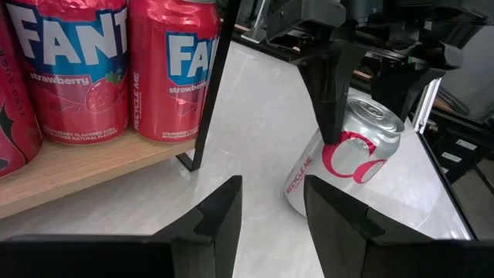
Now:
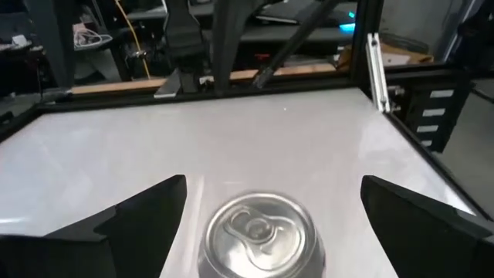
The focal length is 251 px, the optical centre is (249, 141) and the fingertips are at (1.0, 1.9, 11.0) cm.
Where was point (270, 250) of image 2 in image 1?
[379, 122]
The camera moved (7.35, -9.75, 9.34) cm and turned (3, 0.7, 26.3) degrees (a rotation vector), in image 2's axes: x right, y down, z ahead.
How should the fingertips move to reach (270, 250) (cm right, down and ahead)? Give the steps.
Match in image 1: (379, 122)
Lens distortion: small
Corrected for the turn = (379, 122) rotated by (-3, -0.7, -26.3) degrees = (356, 81)
Parallax in y = 81 - 250 = -169 px
Pixels from centre = 81 - 141 = -60 px
Depth = (focal length · move down - pixels from centre · move ahead) / parallax = (251 · (-9.75) - (-60) · 9.34) / (-169) = (-2447.25 - (-560.4)) / (-169) = -1886.85 / (-169) = 11.2 cm
Right of the camera = (x - centre x) · depth / focal length = (270 - 249) · 11.2 / 251 = 0.9 cm
Down from the camera = (y - centre y) · depth / focal length = (250 - 141) · 11.2 / 251 = 4.9 cm
From the fingertips = (right, down, depth) - fingertips = (0.9, 4.9, 11.2) - (1.0, 1.9, 11.0) = (-0.1, 3.0, 0.2) cm
Would closing now pinch that exact spot? no
